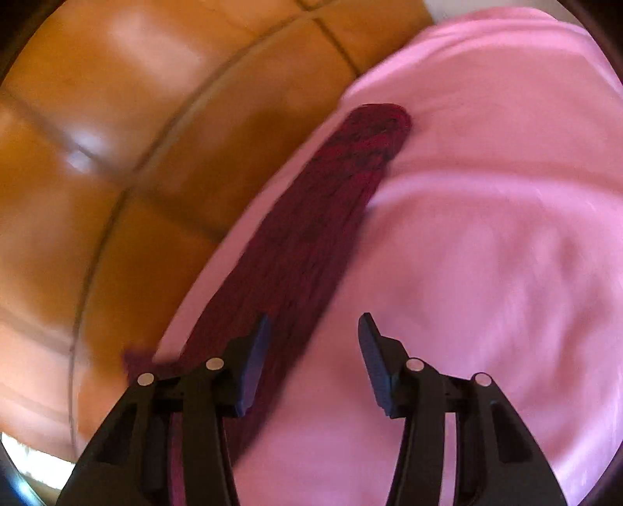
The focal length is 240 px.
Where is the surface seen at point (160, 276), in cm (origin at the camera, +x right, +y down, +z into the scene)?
(-24.5, 2.4, 33.7)

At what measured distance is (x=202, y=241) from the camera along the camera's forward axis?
1.179 feet

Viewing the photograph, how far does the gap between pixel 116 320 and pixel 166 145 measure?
30.7 centimetres

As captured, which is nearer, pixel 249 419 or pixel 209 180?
pixel 249 419

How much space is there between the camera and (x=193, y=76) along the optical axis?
271 mm

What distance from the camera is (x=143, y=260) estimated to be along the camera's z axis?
0.318 meters

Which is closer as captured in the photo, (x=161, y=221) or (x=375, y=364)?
(x=375, y=364)

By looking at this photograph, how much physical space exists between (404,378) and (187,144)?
0.395 meters

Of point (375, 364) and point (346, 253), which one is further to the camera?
point (346, 253)

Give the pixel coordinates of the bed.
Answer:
[487, 253]

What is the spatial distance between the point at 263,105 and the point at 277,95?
0.110 feet

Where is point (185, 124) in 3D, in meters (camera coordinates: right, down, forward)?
(-0.197, -0.218, 0.296)

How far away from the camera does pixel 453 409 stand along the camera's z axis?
0.063 metres

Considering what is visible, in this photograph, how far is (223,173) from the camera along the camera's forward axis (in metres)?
0.347

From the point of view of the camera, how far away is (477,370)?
8.6 cm

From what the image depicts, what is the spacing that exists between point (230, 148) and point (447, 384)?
0.396 metres

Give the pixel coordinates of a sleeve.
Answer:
(323, 218)

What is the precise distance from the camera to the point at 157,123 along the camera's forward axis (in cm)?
27.5

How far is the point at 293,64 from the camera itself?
0.332 meters
